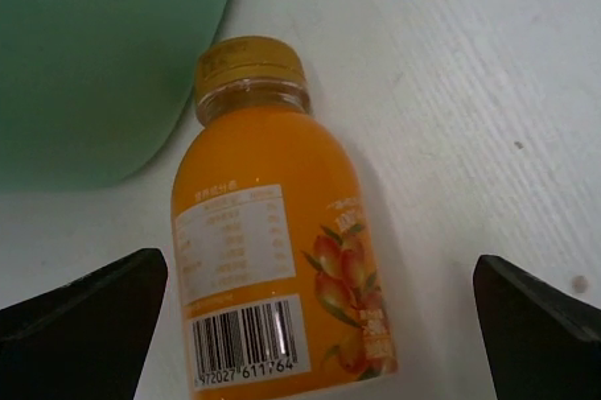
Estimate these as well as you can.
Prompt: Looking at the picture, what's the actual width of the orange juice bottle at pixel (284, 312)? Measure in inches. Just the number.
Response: 2.2

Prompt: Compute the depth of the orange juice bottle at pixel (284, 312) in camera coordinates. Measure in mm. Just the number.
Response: 131

